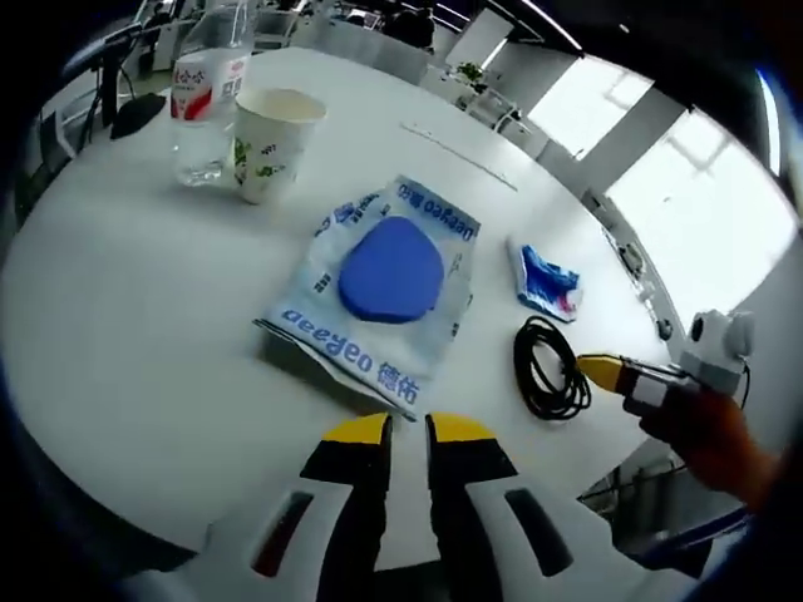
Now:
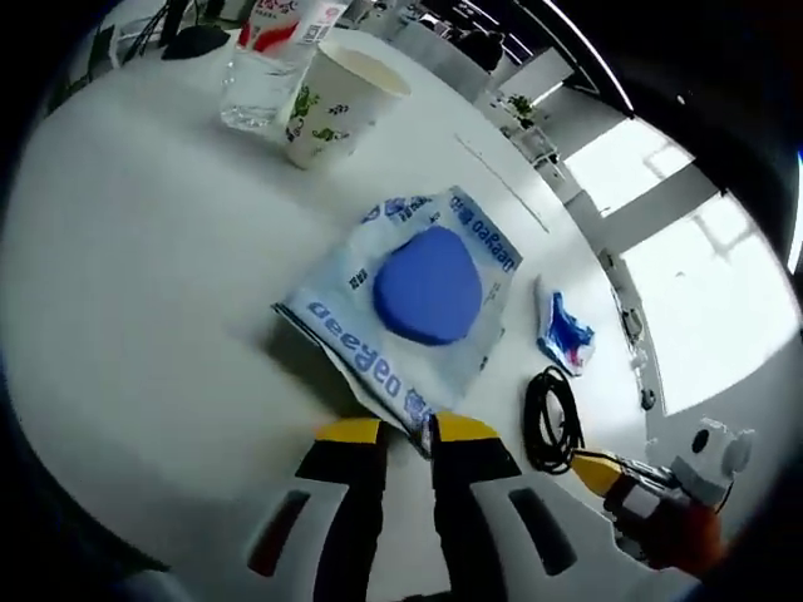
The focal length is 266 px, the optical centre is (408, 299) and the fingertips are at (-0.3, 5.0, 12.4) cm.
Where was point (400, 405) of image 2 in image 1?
[374, 378]
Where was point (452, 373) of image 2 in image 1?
[423, 343]
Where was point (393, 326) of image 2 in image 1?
[360, 315]
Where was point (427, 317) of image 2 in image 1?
[390, 300]
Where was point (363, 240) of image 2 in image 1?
[320, 250]
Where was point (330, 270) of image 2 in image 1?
[297, 282]
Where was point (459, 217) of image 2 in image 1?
[410, 203]
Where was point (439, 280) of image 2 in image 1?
[397, 265]
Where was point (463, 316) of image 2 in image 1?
[427, 291]
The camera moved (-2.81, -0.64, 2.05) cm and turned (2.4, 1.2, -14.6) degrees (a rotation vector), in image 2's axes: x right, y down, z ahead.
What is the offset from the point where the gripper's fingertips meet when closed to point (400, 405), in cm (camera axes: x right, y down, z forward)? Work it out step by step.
Same point in image 1: (374, 378)
Lens distortion: small
Corrected for the turn = (374, 378) rotated by (-2.4, -1.2, 14.6) degrees = (347, 378)
Disparity in x = 347 - 400 = -53 px
Pixels from centre = 347 - 408 = -61 px
Depth = (focal length * move right - pixels from centre * move ahead) / disparity = (266 * (-2.81) - (-61) * 2.05) / (-53) = (-747.46 - (-125.05)) / (-53) = -622.41 / (-53) = 11.7 cm
Right of the camera ~ -0.4 cm
Down from the camera ~ 5.0 cm
Offset = (right, down, depth) - fingertips = (-0.4, 5.0, 11.7) - (-0.3, 5.0, 12.4) = (-0.1, 0.0, -0.7) cm
Would the fingertips close on that exact spot? yes
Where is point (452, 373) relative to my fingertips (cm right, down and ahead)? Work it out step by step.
Same point in image 1: (423, 343)
Lens distortion: small
Corrected for the turn = (423, 343) rotated by (-2.4, -1.2, 14.6) degrees = (404, 356)
Disparity in x = 404 - 452 = -48 px
Pixels from centre = 404 - 408 = -4 px
Depth = (focal length * move right - pixels from centre * move ahead) / disparity = (266 * (-2.81) - (-4) * 2.05) / (-48) = (-747.46 - (-8.2)) / (-48) = -739.26 / (-48) = 15.4 cm
Right of the camera = (x - centre x) * depth / focal length = (452 - 408) * 15.4 / 266 = 2.5 cm
Down from the camera = (y - centre y) * depth / focal length = (373 - 299) * 15.4 / 266 = 4.3 cm
Offset = (right, down, depth) - fingertips = (2.5, 4.3, 15.4) - (-0.3, 5.0, 12.4) = (2.8, -0.7, 3.0) cm
Would the fingertips close on that exact spot? no
